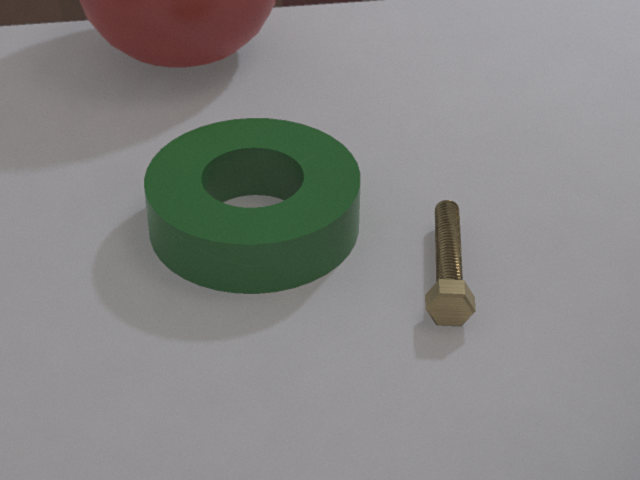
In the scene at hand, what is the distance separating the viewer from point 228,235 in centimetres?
33.6

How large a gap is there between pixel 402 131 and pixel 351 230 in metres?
0.07

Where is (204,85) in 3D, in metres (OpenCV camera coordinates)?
(-0.044, -0.059, 0.438)

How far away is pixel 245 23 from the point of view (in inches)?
16.59

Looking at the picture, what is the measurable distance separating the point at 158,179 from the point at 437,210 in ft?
0.29

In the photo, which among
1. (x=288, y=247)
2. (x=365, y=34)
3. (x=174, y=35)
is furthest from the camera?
(x=365, y=34)

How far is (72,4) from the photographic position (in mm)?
1659

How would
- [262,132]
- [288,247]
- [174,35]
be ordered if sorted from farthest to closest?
[174,35] > [262,132] > [288,247]

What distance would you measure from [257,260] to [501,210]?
0.293 ft

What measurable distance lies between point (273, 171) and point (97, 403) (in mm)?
104

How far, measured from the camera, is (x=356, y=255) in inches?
14.15

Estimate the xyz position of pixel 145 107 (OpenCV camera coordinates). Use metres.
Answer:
(-0.064, -0.049, 0.425)

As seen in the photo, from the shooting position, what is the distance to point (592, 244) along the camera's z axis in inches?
14.34

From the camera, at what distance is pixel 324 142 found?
0.37 metres

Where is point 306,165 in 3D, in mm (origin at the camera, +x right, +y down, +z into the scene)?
(-4, -23, 364)

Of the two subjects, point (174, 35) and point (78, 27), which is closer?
point (174, 35)

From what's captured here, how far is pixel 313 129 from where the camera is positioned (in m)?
0.38

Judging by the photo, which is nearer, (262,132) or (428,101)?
(262,132)

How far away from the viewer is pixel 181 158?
367 millimetres

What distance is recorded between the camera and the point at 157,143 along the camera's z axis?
0.41 m

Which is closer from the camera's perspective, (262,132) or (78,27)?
(262,132)

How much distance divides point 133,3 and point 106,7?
0.01 m
